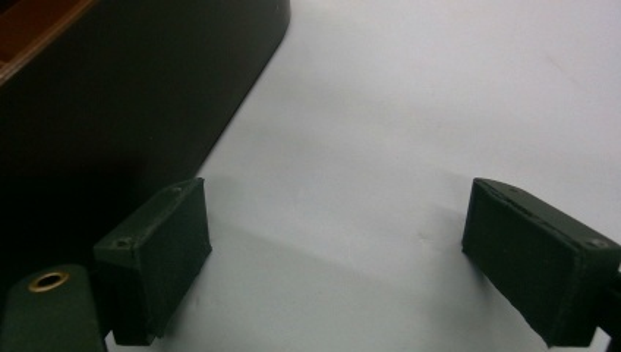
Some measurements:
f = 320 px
(1) If you stretched a string from the spot at (160,115) straight to the spot at (104,147), how long would it be?
Solution: 0.024 metres
(2) If you stretched a string from the spot at (586,25) straight to the spot at (314,84), how long would it be?
Solution: 0.157 metres
(3) If you stretched a string from the spot at (125,125) straight to the spot at (276,216), how long would it be?
Solution: 0.065 metres
